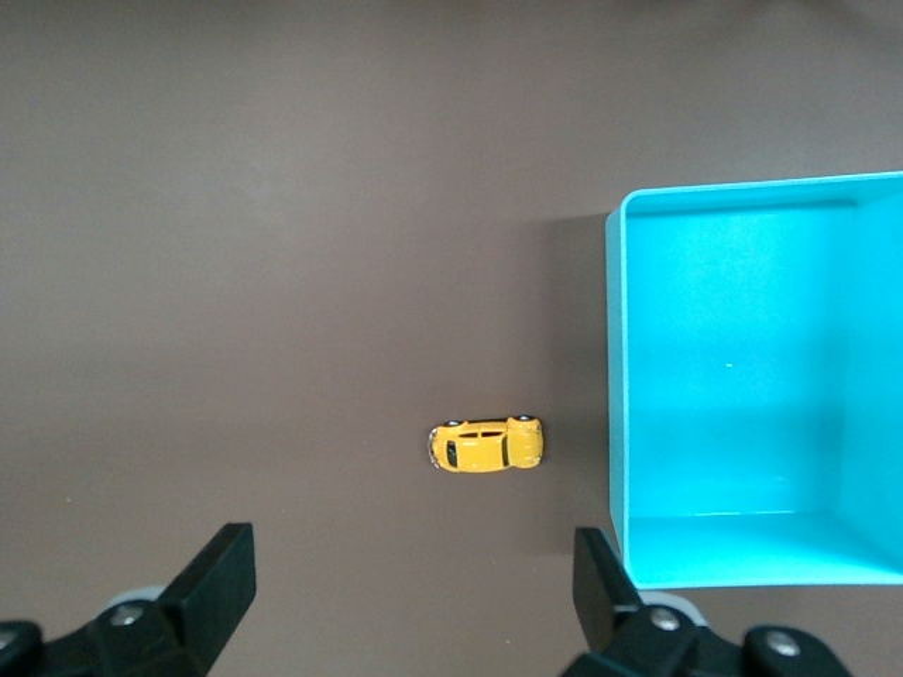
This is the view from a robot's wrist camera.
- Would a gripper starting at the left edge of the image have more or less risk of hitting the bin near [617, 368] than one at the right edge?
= less
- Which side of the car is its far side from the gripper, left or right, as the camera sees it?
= right
